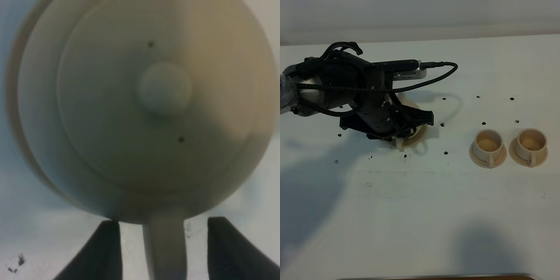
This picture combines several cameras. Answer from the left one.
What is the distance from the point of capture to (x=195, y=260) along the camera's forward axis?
0.592 feet

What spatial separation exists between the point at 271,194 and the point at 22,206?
12.1 centimetres

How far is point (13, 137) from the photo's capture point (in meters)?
0.161

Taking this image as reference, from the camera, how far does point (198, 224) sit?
177 mm

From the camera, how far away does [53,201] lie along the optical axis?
0.168 meters

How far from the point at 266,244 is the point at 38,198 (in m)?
0.117

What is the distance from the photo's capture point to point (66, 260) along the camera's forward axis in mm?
172

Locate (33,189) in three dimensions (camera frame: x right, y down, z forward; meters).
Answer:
(-0.049, 0.023, 0.166)

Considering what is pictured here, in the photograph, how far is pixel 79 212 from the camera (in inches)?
6.69

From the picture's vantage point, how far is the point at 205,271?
0.596ft

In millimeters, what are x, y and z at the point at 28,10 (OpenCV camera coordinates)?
(-48, -55, 155)

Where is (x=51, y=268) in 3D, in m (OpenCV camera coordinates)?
(-0.042, 0.061, 0.172)

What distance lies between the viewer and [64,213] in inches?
6.65

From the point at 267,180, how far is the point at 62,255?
0.107 meters

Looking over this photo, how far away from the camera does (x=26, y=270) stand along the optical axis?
17.1 cm

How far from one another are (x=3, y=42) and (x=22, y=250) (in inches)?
3.73

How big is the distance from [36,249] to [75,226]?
0.069ft
